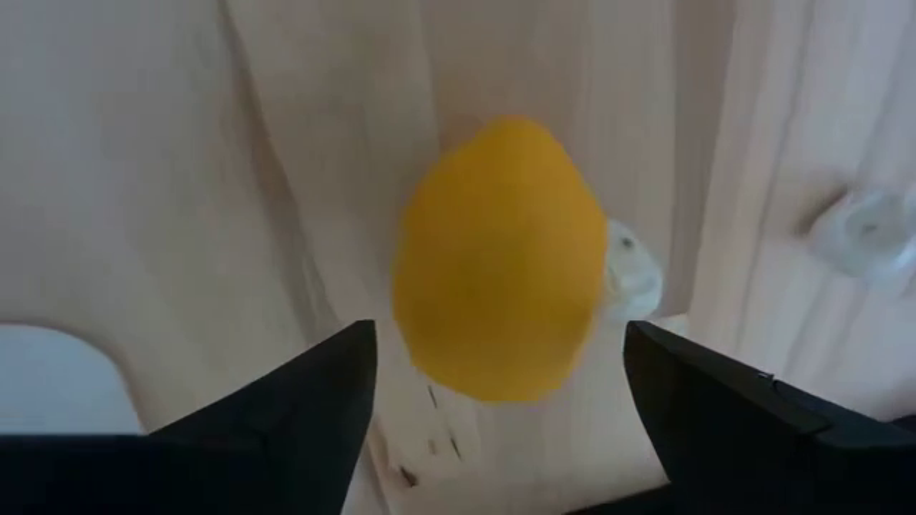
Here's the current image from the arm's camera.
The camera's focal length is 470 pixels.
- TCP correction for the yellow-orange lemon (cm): left: 0.2; up: 1.9
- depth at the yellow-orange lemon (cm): 10.7
